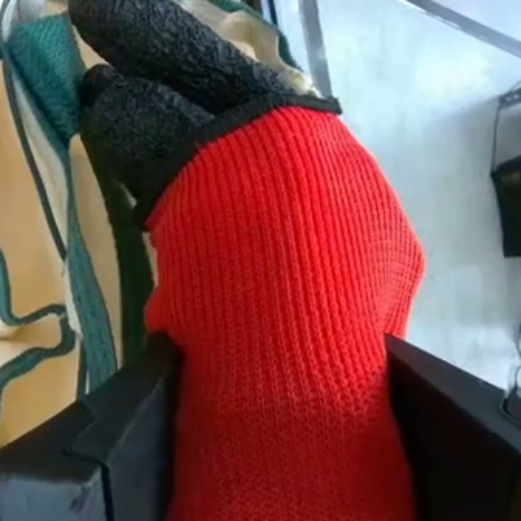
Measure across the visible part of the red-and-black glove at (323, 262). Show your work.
Physical size ≈ 5.9 cm
Edges: (152, 295), (419, 245)
Apparent size = sqrt((419 - 152)^2 + (295 - 245)^2) = 272 px
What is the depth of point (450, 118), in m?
2.416
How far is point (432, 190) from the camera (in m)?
2.276
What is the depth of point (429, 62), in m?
2.320
